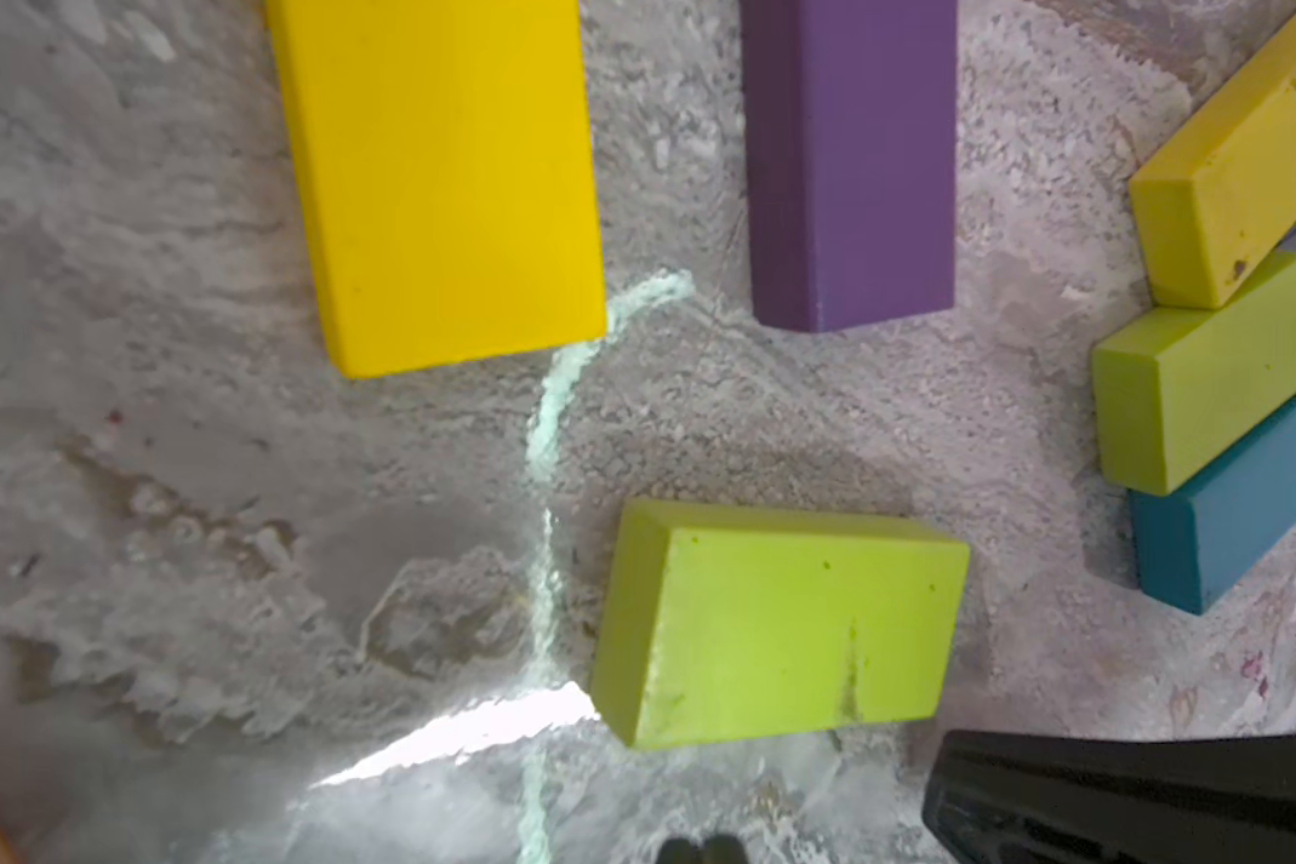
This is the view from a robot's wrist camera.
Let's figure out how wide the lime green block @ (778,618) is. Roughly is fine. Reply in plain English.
About 3 cm across.

